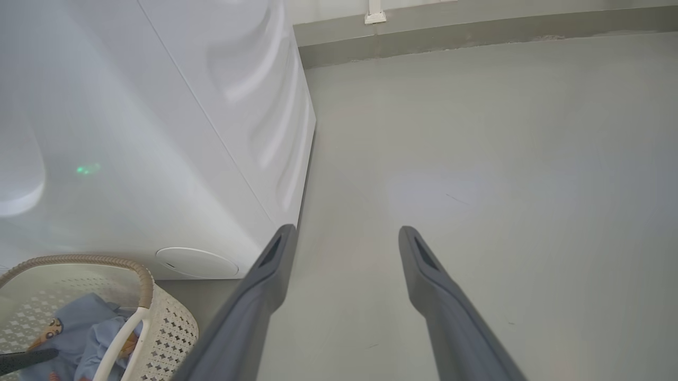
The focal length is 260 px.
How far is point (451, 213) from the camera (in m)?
0.421
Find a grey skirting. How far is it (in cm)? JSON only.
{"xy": [476, 32], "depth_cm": 74.1}
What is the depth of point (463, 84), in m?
0.655
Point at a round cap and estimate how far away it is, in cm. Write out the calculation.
Position in the image: (195, 260)
Edges: (156, 252), (235, 274)
Size in the image = sqrt((235 - 156)**2 + (274 - 252)**2) = 82 px
Physical size ~ 10.4 cm
Distance from the camera = focal length * physical size / size in the image = 260 * 10.4 / 82 = 33.0 cm
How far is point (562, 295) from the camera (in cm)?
31.3
